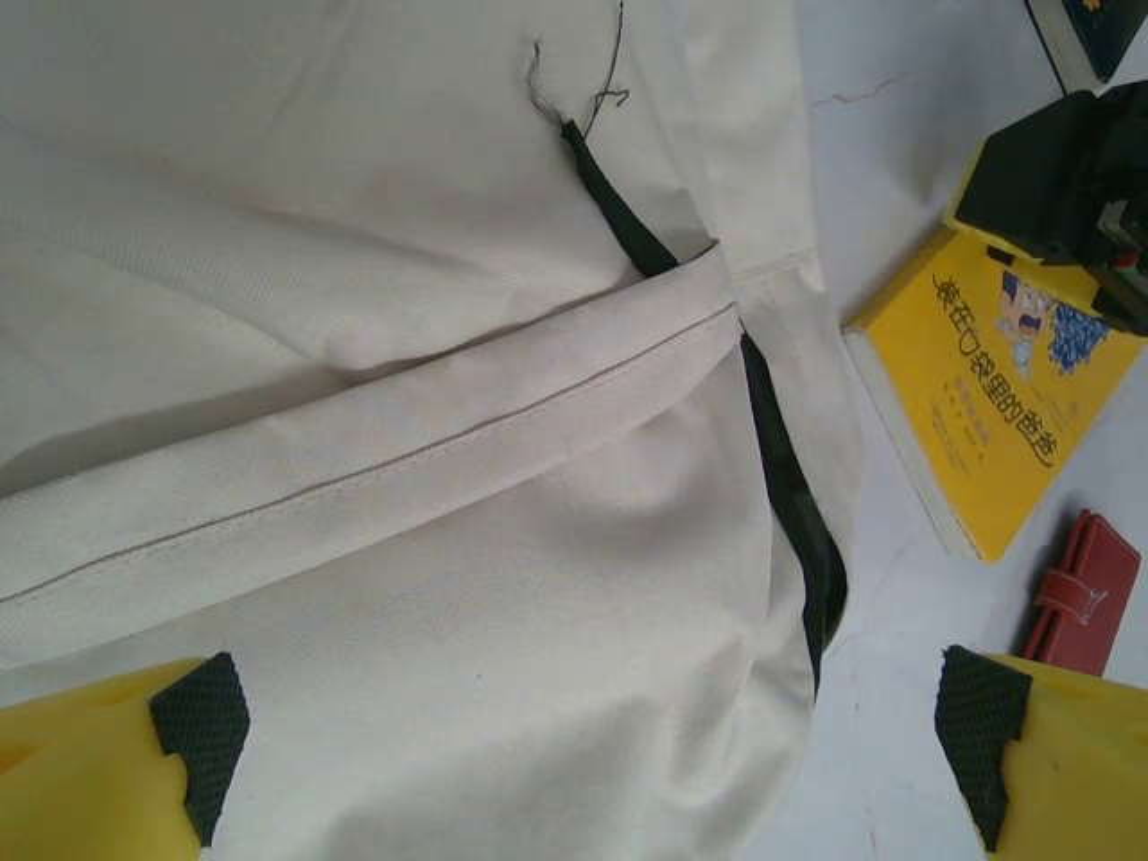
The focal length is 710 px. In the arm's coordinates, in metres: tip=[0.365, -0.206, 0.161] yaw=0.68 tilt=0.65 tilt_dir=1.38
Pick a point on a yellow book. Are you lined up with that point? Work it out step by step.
Yellow book: pixel (991, 377)
Spot straight below the gripper: (392, 555)
Offset right in the image ≈ 0.297 m
Offset up in the image ≈ 0.045 m
Image right, in the arm's axes = (cos(yaw), sin(yaw)) = (cos(0.68), sin(0.68)) = (0.778, 0.629)
Image up, in the arm's axes = (-sin(yaw), cos(yaw)) = (-0.629, 0.778)
Move = offset right × image right + offset up × image up = 0.297 × (0.778, 0.629) + 0.045 × (-0.629, 0.778) = (0.203, 0.222) m
New position = tip + move = (0.365, -0.206) + (0.203, 0.222) = (0.568, 0.016) m
Length of the move = √(0.203² + 0.222²) = 0.301 m
Lined up (within 0.02 m)? 0.301 ≥ 0.02, so no
